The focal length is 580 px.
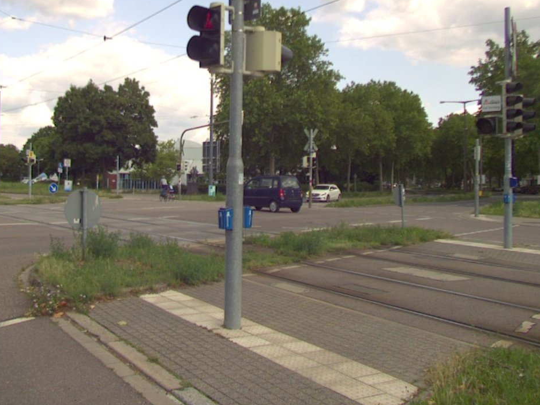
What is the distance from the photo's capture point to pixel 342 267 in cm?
1009

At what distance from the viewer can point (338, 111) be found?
218 feet

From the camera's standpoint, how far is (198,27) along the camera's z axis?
5.02m

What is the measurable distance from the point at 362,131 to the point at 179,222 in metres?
48.6

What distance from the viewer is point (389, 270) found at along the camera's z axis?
994cm

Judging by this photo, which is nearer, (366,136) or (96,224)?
(96,224)

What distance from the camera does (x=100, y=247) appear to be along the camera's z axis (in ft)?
28.8

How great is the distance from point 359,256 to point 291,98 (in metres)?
42.2

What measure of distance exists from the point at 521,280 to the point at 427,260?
6.52 ft

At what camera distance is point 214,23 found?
5197 mm

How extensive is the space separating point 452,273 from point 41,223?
1320cm

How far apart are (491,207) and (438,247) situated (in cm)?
1949

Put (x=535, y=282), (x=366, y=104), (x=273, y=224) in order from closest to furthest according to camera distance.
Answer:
(x=535, y=282), (x=273, y=224), (x=366, y=104)

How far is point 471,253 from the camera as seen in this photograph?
12.7m

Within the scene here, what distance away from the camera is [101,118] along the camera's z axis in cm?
5921

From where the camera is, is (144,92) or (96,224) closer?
(96,224)

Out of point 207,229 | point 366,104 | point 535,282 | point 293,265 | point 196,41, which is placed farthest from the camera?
point 366,104

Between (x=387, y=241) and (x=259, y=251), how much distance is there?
11.3 feet

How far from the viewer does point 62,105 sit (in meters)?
60.9

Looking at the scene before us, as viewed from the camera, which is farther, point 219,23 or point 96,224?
point 96,224

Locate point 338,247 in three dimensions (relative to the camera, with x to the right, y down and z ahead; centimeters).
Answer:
(138, 90, 1268)

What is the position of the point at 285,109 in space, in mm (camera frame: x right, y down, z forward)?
(1311, -8489, 54611)

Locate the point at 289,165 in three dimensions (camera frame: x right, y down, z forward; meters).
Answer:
(2.17, -4.29, 69.09)
